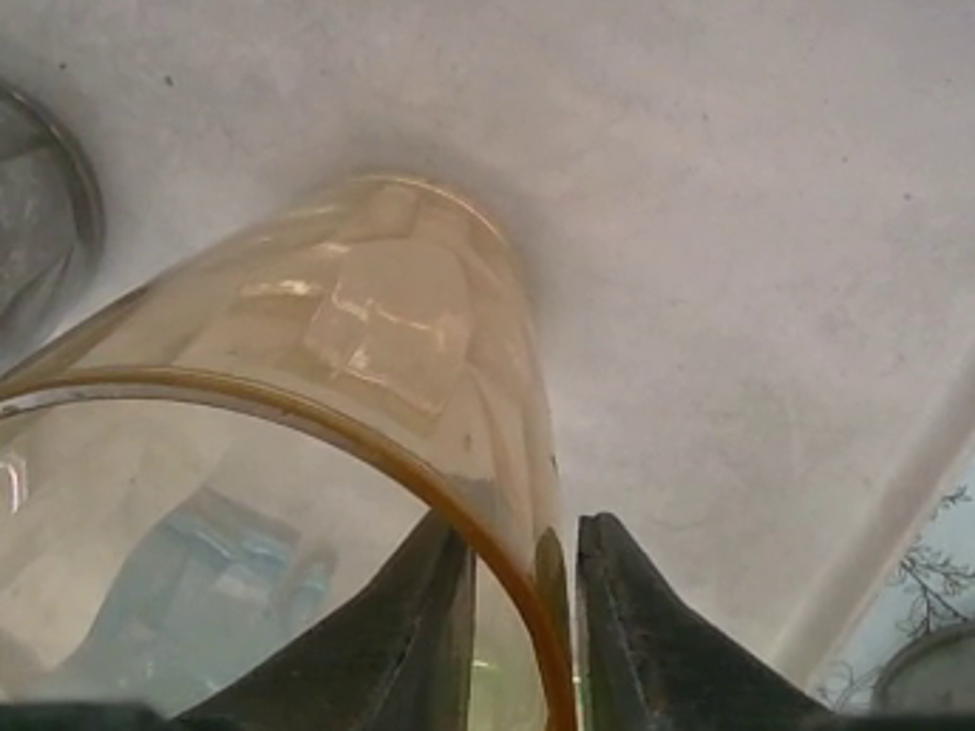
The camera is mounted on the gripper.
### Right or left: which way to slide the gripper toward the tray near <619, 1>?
Confirmed: right.

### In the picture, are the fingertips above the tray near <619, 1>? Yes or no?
No.

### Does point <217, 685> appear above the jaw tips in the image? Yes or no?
No.

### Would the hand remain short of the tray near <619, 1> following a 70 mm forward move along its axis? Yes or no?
Yes.

